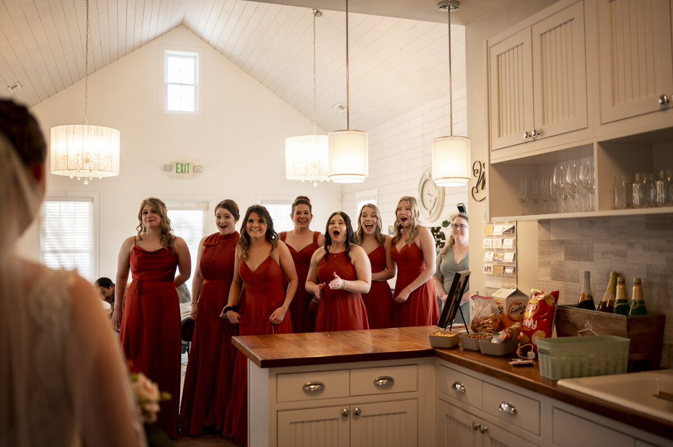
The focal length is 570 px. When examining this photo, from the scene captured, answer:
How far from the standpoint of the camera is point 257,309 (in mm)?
3732

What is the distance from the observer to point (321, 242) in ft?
14.4

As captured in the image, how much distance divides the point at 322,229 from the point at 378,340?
6.84 m

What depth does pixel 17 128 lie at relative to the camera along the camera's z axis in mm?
946

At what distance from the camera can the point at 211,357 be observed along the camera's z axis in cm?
407

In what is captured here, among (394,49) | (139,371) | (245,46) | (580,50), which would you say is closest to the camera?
(580,50)

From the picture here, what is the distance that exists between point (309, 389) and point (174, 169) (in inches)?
270

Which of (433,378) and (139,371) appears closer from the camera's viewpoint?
(433,378)

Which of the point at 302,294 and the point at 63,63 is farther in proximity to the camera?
the point at 63,63

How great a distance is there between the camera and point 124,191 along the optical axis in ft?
27.7

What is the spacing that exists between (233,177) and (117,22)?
2897 mm

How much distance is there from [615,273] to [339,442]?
55.4 inches

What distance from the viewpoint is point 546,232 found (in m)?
2.95

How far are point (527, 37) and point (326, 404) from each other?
195 cm

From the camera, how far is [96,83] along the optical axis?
837cm

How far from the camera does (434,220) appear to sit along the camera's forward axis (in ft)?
21.8

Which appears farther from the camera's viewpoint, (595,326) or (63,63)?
(63,63)

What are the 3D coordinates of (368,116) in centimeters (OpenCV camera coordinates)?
(47, -154, 816)

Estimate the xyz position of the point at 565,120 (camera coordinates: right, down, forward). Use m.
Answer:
(0.99, -0.45, 2.44)

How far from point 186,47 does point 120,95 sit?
1.28 m

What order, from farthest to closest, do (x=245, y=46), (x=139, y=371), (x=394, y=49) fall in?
(x=245, y=46)
(x=394, y=49)
(x=139, y=371)

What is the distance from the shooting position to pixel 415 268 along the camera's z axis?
439 cm

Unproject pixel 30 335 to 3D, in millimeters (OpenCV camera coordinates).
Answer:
(-495, 182, 914)
